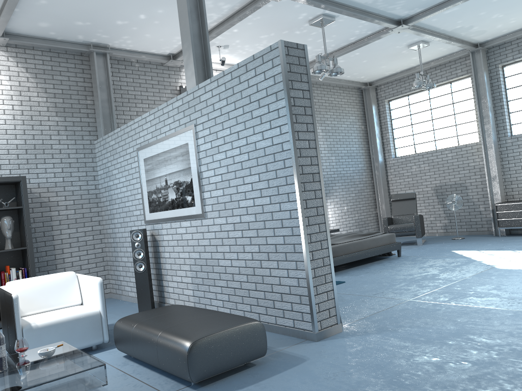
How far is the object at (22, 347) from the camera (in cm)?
314.1
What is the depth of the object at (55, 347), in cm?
305.7
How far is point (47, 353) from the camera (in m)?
2.998
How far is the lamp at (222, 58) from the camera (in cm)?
786.9
